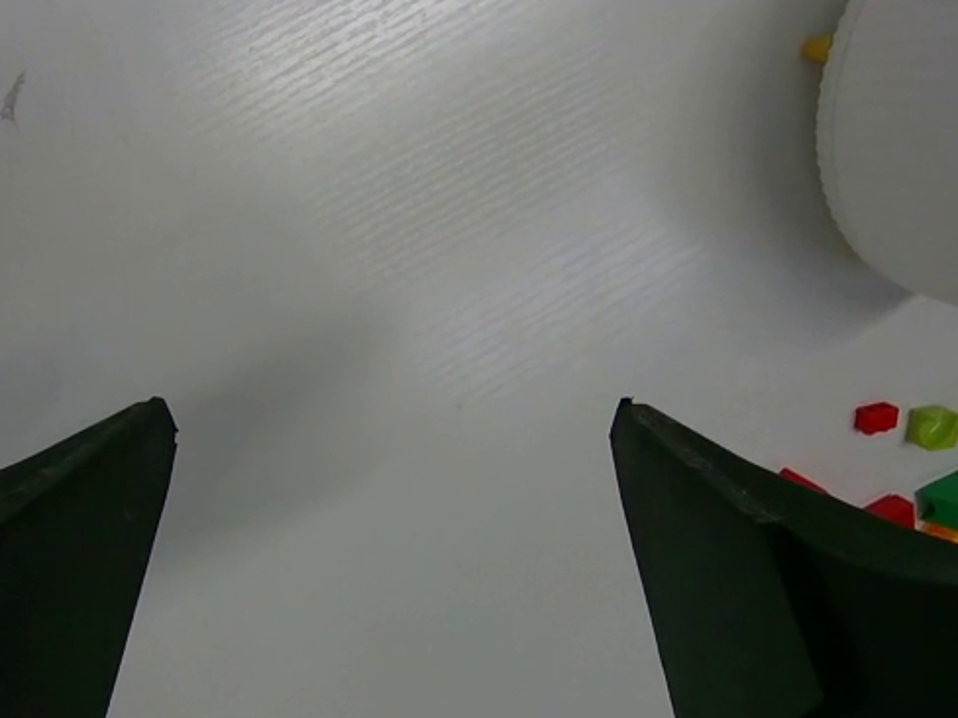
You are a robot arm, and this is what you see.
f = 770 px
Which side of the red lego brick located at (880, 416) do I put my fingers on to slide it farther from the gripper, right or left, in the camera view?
Left.

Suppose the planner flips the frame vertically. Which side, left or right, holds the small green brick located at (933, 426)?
Right.

